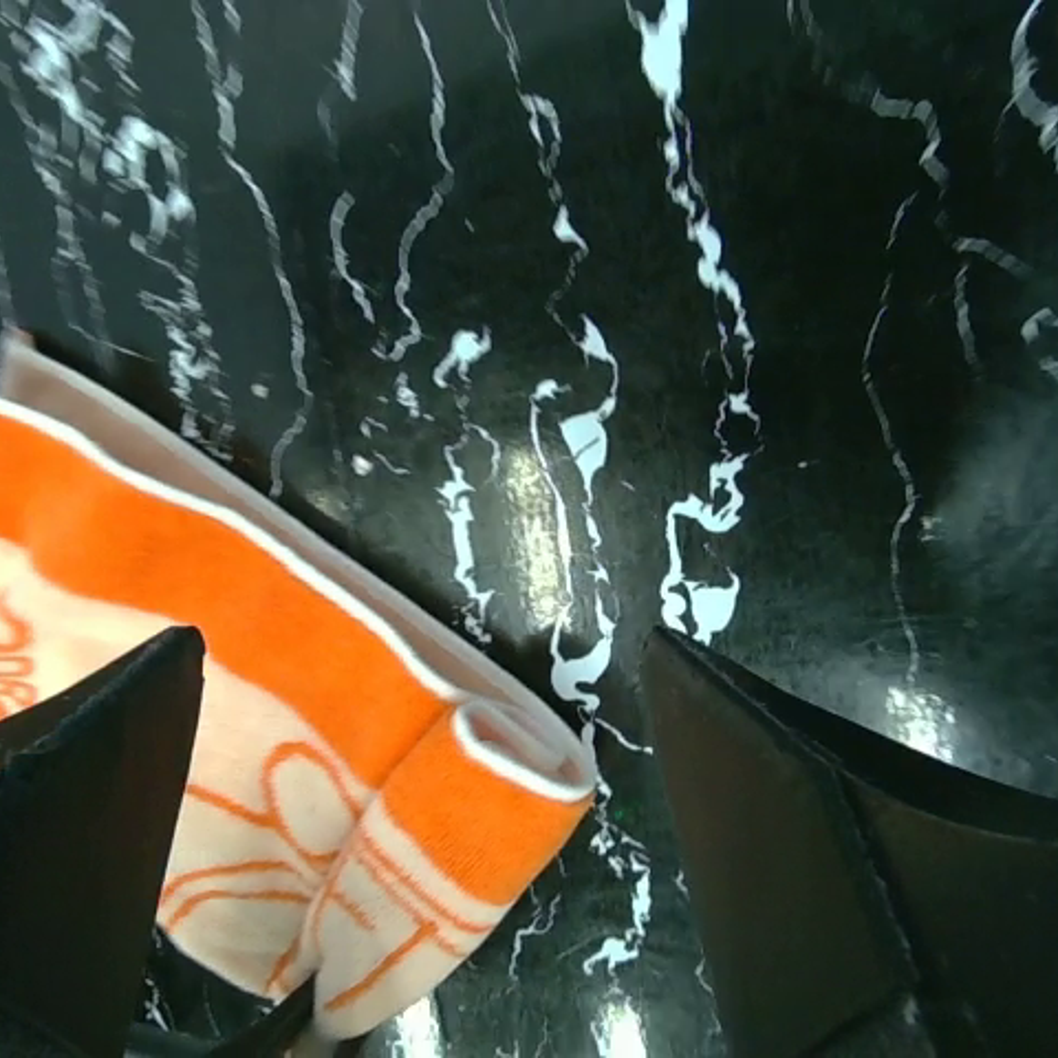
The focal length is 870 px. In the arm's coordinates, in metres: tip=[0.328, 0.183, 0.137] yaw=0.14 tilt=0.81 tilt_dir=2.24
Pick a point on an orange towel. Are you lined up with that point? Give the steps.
Orange towel: at (384, 787)
Going straight down, the gripper lands at: (622, 527)
Error right in the picture ≈ -0.064 m
Error up in the picture ≈ -0.084 m
Picture right, in the arm's axes = (cos(yaw), sin(yaw)) = (cos(0.14), sin(0.14)) = (0.990, 0.140)
Picture up, in the arm's axes = (-sin(yaw), cos(yaw)) = (-0.140, 0.990)
Move = error right × picture right + error up × picture up = -0.064 × (0.990, 0.140) + (-0.084) × (-0.140, 0.990) = (-0.052, -0.092) m
Target = tip + move = (0.328, 0.183) + (-0.052, -0.092) = (0.276, 0.091) m
Length of the move = √((-0.052)² + (-0.092)²) = 0.106 m
Lined up (within 0.02 m)? 0.106 ≥ 0.02, so no
